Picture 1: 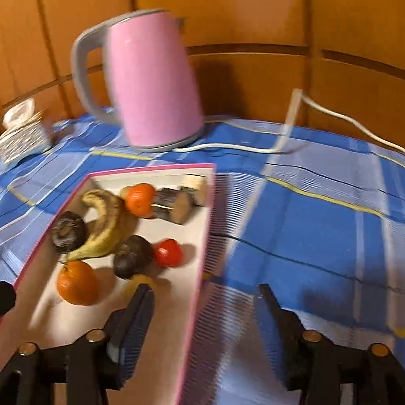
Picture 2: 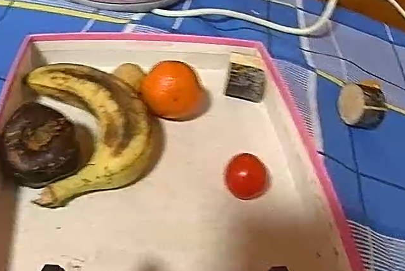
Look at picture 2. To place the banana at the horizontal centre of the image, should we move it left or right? right
